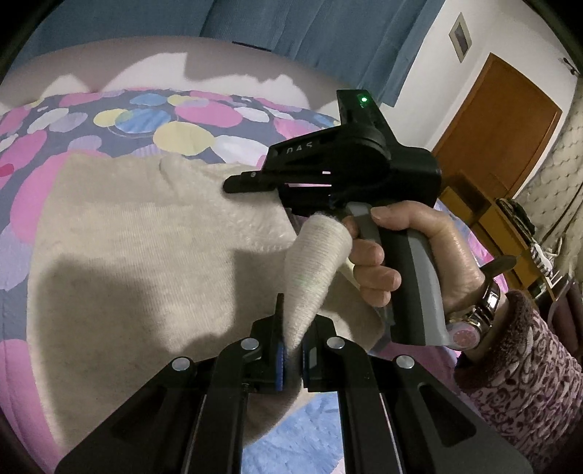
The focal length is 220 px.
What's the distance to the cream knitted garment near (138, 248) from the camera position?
14.1 cm
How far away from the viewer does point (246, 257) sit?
17.2 cm
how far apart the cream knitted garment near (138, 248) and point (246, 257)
8.8 cm
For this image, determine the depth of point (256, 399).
10.1 cm
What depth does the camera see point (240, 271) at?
16.3 cm
